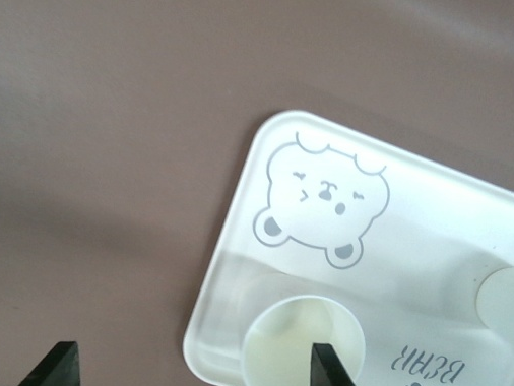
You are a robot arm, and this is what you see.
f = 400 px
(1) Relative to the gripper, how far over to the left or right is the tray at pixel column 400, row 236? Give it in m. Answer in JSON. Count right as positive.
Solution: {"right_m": 0.157}
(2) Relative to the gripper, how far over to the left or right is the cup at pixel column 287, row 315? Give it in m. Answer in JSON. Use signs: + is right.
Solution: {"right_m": 0.064}
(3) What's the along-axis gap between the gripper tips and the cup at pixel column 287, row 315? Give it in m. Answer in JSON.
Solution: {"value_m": 0.144}
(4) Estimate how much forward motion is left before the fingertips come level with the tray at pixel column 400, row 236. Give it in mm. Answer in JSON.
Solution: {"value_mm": 157}
